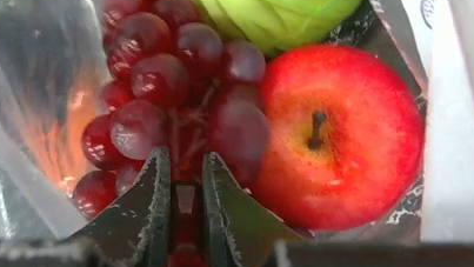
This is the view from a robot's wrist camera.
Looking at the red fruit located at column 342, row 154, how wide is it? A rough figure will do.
54 millimetres
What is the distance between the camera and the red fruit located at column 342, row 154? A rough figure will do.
167 millimetres
